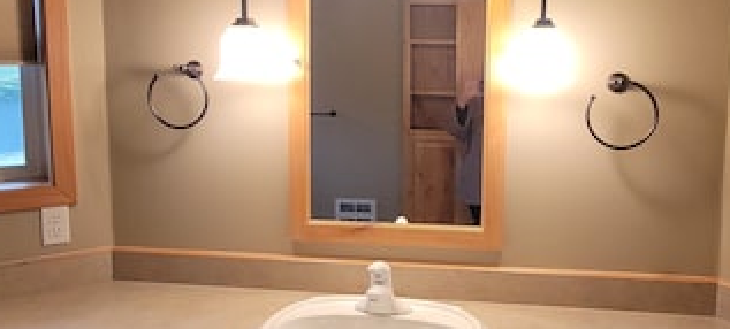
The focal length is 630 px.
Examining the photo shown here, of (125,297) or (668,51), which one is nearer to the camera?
(668,51)

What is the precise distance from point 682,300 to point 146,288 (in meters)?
1.42

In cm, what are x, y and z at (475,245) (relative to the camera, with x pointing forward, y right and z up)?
(164, 30, -21)

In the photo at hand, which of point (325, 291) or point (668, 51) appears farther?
point (325, 291)

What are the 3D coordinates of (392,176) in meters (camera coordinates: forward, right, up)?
(1.67, 0.08, -0.03)

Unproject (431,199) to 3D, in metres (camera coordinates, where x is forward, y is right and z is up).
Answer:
(1.66, 0.18, -0.09)

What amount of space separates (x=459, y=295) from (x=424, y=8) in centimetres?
76

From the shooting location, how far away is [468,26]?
1.56m

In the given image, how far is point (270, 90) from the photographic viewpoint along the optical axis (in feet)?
5.63

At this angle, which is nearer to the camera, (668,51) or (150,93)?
(668,51)

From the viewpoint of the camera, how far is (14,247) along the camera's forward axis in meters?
1.75

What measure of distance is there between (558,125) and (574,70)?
14 cm

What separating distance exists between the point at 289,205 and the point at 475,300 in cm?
56

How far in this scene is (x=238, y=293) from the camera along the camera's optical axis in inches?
69.5

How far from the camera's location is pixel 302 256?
1765 mm

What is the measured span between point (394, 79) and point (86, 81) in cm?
85

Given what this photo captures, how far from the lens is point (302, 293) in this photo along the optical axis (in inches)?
68.9

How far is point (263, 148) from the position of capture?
68.8 inches

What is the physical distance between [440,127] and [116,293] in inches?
38.8

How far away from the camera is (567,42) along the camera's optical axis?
4.98ft

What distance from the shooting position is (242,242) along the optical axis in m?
1.80
